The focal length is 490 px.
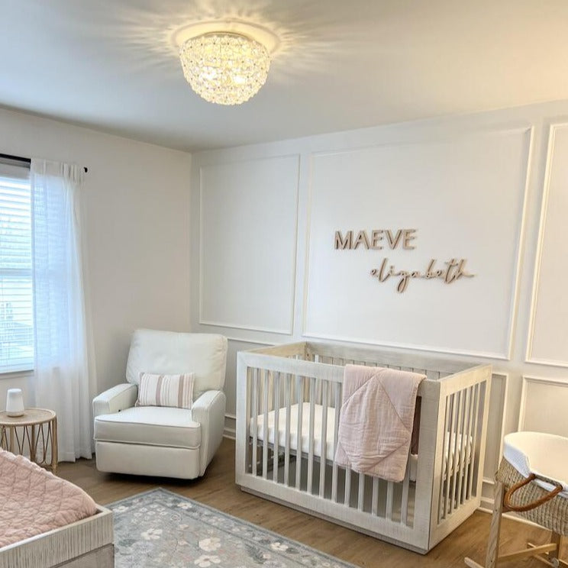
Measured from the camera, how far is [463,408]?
275 centimetres

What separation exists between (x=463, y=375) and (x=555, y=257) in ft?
2.88

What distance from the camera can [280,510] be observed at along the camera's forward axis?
2.92 meters

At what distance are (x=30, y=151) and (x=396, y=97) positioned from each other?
8.08 ft

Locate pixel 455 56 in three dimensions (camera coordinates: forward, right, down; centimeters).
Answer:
(217, 76, -101)

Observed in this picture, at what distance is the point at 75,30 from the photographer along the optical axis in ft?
6.65

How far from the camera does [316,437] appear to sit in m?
2.87

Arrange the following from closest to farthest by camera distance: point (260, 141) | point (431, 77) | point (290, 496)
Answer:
1. point (431, 77)
2. point (290, 496)
3. point (260, 141)

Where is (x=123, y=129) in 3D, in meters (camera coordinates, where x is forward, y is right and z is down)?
(3.62, -1.19, -1.14)

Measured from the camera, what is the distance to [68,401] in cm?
350

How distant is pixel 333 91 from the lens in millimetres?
2695

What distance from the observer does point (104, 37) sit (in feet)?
6.82

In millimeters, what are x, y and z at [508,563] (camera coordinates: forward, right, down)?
(2443, 1115, 1393)

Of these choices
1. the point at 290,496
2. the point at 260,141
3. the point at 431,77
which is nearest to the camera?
the point at 431,77

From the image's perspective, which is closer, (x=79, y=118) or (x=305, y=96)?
(x=305, y=96)

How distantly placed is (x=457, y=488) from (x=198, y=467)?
1.58m

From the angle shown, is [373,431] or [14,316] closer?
[373,431]

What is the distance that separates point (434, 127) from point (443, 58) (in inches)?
37.8

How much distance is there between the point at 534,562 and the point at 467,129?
241 cm

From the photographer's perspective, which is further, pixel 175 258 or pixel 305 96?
pixel 175 258

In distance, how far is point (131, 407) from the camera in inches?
142

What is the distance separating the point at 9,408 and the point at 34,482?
1.40 meters

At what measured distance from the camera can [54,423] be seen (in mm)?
3088
